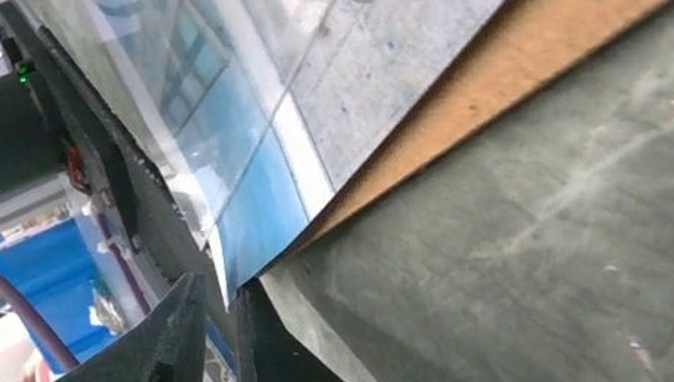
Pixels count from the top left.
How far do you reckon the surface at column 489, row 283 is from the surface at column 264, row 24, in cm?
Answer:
4.7
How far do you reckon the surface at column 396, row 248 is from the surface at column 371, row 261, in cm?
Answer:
1.1
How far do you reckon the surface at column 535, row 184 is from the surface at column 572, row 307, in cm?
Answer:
1.5
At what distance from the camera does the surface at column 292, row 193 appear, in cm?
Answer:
10.6
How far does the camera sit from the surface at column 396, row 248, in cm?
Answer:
10.1
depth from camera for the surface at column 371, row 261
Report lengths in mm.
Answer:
111
